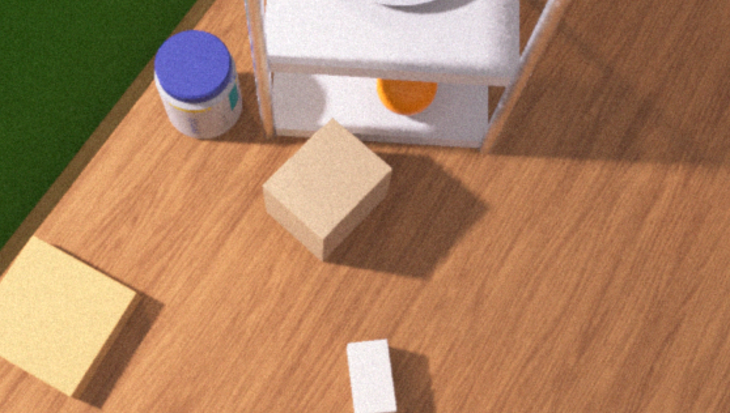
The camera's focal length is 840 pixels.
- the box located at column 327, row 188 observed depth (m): 0.768
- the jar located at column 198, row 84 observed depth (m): 0.776
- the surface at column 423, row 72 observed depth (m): 0.726
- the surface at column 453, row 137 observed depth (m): 0.859
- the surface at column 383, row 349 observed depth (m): 0.770
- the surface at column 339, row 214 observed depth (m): 0.761
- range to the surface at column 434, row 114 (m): 0.866
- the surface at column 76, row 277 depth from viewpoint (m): 0.782
